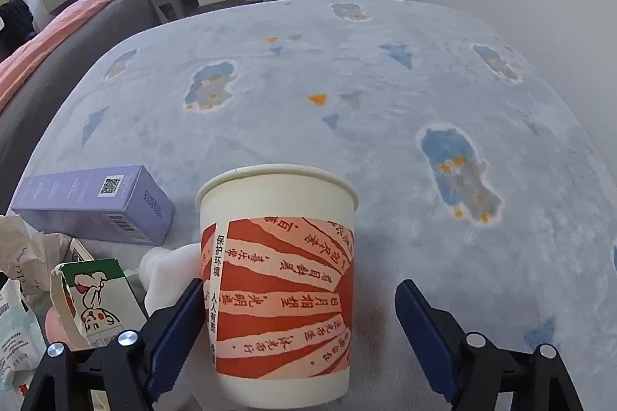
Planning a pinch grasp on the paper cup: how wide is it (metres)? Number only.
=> 0.054
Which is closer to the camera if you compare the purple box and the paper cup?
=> paper cup
